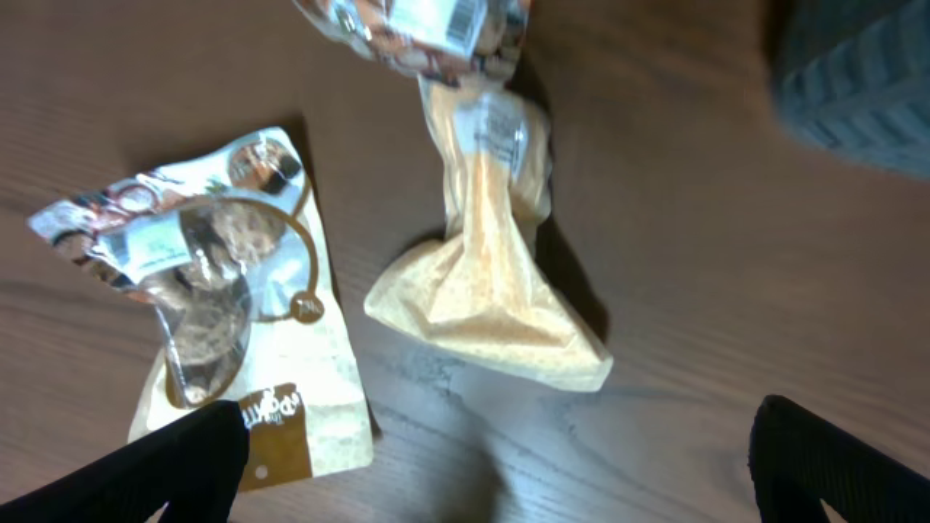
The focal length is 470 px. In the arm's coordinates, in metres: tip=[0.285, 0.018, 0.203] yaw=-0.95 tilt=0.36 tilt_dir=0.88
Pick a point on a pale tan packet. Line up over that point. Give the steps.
Pale tan packet: pixel (462, 295)
Spot straight below the gripper: (496, 290)
Offset right in the image ~ -0.019 m
Offset up in the image ~ -0.005 m
Image right, in the arm's axes = (cos(yaw), sin(yaw)) = (cos(-0.95), sin(-0.95)) = (0.582, -0.813)
Image up, in the arm's axes = (-sin(yaw), cos(yaw)) = (0.813, 0.582)
Move = offset right * image right + offset up * image up = -0.019 * (0.582, -0.813) + (-0.005) * (0.813, 0.582) = (-0.015, 0.013) m
New position = tip + move = (0.285, 0.018) + (-0.015, 0.013) = (0.270, 0.031) m
Length of the move = sqrt((-0.015)**2 + 0.013**2) = 0.01985 m
Lined up already (within 0.02 m)? 0.01985 < 0.02, so yes
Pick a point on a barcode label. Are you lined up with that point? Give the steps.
Barcode label: pixel (441, 22)
Spot straight below the gripper: (496, 290)
Offset right in the image ~ -0.034 m
Offset up in the image ~ 0.147 m
Image right, in the arm's axes = (cos(yaw), sin(yaw)) = (cos(-0.95), sin(-0.95)) = (0.582, -0.813)
Image up, in the arm's axes = (-sin(yaw), cos(yaw)) = (0.813, 0.582)
Move = offset right * image right + offset up * image up = -0.034 * (0.582, -0.813) + 0.147 * (0.813, 0.582) = (0.100, 0.113) m
New position = tip + move = (0.285, 0.018) + (0.100, 0.113) = (0.385, 0.131) m
Length of the move = sqrt(0.100**2 + 0.113**2) = 0.151 m
Lined up (within 0.02 m)? 0.151 >= 0.02, so no
